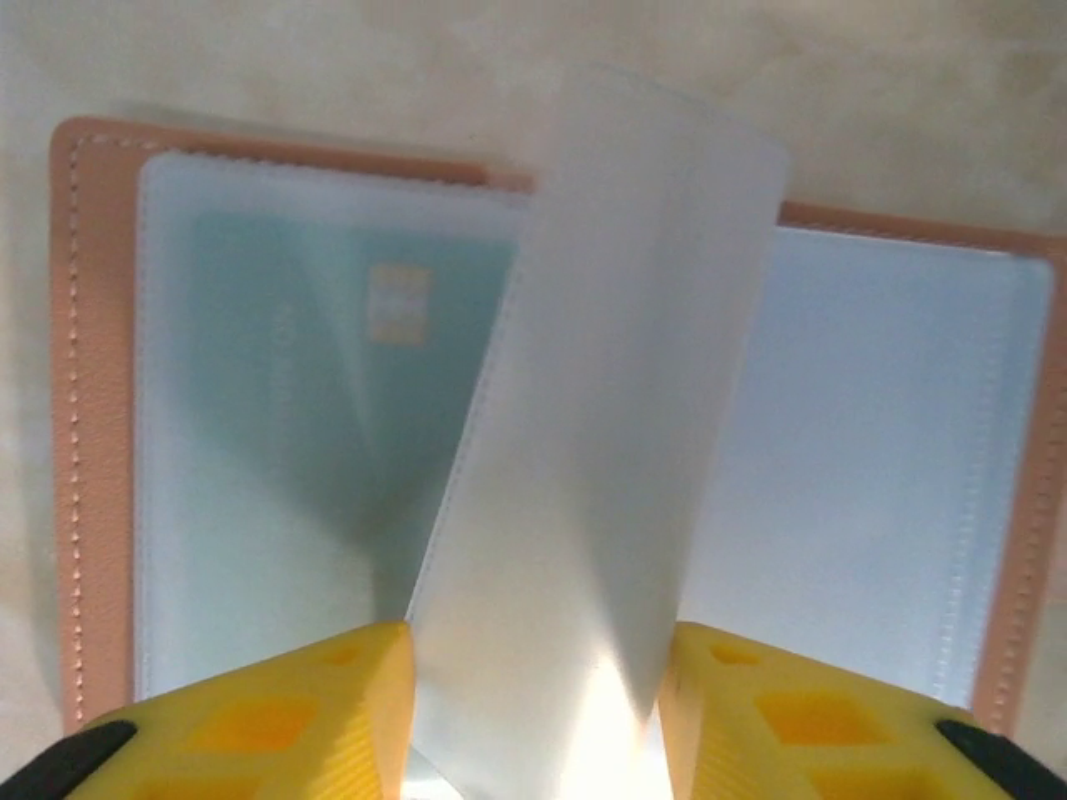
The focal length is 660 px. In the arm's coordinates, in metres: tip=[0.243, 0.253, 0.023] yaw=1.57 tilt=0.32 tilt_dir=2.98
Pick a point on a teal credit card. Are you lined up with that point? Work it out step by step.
Teal credit card: pixel (334, 384)
Spot straight below the gripper: (536, 643)
Error right in the picture ≈ -0.030 m
Error up in the picture ≈ 0.038 m
Picture right, in the arm's axes = (cos(yaw), sin(yaw)) = (cos(1.57), sin(1.57)) = (0.001, 1.000)
Picture up, in the arm's axes = (-sin(yaw), cos(yaw)) = (-1.000, 0.001)
Move = error right * picture right + error up * picture up = -0.030 * (0.001, 1.000) + 0.038 * (-1.000, 0.001) = (-0.038, -0.030) m
Target = tip + move = (0.243, 0.253) + (-0.038, -0.030) = (0.205, 0.223) m
Distance to move = sqrt((-0.038)^2 + (-0.030)^2) = 0.048 m
Lined up (within 0.02 m)? 0.048 >= 0.02, so no
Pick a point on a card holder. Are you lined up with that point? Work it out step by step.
Card holder: pixel (84, 417)
Spot straight below the gripper: (536, 643)
Error right in the picture ≈ -0.068 m
Error up in the picture ≈ 0.033 m
Picture right, in the arm's axes = (cos(yaw), sin(yaw)) = (cos(1.57), sin(1.57)) = (0.001, 1.000)
Picture up, in the arm's axes = (-sin(yaw), cos(yaw)) = (-1.000, 0.001)
Move = error right * picture right + error up * picture up = -0.068 * (0.001, 1.000) + 0.033 * (-1.000, 0.001) = (-0.033, -0.068) m
Target = tip + move = (0.243, 0.253) + (-0.033, -0.068) = (0.210, 0.185) m
Distance to move = sqrt((-0.033)^2 + (-0.068)^2) = 0.076 m
Lined up (within 0.02 m)? 0.076 >= 0.02, so no
